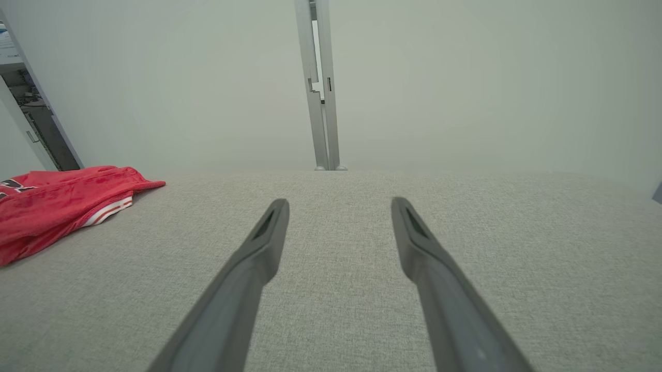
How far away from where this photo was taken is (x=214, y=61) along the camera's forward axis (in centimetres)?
72.4

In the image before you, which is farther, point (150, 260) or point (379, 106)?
point (379, 106)

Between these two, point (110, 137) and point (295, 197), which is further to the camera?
point (110, 137)

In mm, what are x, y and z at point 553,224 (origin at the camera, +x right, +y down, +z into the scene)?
(266, 46, 299)

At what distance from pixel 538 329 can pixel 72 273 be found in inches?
19.21

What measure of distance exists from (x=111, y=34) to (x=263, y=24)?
494 millimetres

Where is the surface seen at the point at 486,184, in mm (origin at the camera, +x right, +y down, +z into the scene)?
(241, -2, 395)

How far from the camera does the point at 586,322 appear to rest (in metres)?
0.195

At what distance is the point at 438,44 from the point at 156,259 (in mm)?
704

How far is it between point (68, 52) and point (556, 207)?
1.332m

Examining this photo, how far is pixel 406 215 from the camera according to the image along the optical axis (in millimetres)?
96

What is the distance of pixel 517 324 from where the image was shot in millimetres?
200

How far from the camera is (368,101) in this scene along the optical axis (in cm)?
70.2

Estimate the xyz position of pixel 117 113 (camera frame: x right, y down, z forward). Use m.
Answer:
(-0.748, -0.253, 0.868)

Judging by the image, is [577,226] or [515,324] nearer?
[515,324]

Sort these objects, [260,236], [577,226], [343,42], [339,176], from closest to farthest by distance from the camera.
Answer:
1. [260,236]
2. [577,226]
3. [339,176]
4. [343,42]

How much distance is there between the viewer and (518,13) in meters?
0.548

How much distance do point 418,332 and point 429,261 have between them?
163 mm

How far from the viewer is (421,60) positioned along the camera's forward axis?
2.071 ft

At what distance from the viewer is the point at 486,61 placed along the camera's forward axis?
23.81 inches

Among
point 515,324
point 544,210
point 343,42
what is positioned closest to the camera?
point 515,324

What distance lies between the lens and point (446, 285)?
0.069 meters

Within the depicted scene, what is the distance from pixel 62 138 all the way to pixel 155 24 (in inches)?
25.98
